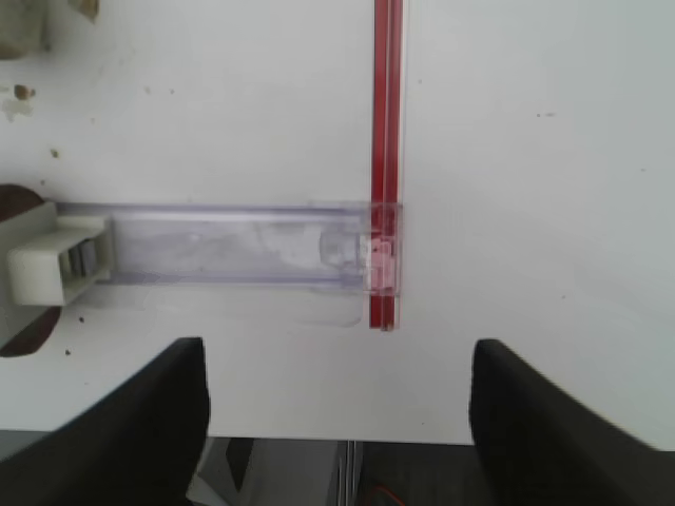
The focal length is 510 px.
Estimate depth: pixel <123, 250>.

around 21 cm

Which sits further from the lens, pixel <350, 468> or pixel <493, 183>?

pixel <350, 468>

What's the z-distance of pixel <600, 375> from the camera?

around 22 cm

